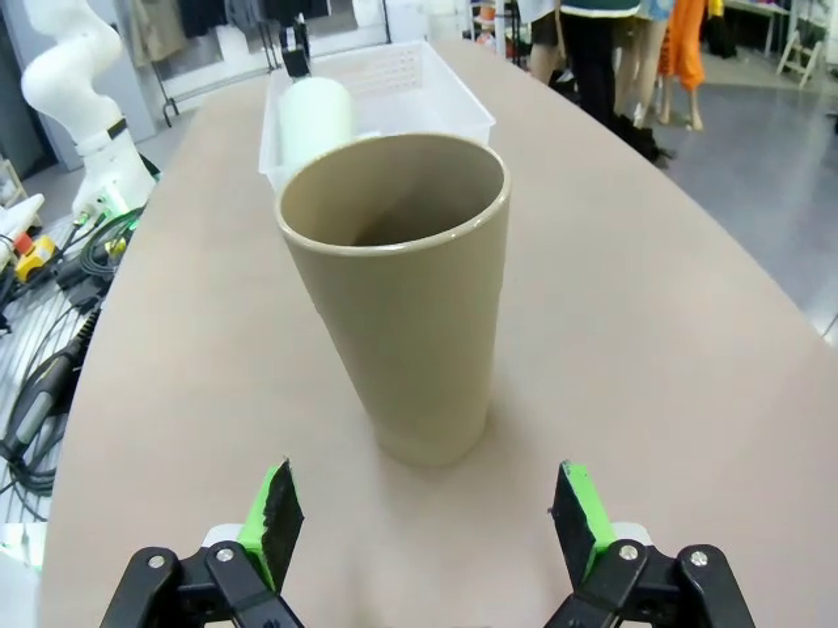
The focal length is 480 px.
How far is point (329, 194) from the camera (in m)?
0.192
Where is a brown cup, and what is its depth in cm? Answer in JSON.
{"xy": [400, 302], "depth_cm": 15.1}
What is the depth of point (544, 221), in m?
0.404
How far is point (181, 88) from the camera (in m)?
3.327
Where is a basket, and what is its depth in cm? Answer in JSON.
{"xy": [393, 72], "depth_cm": 58.6}
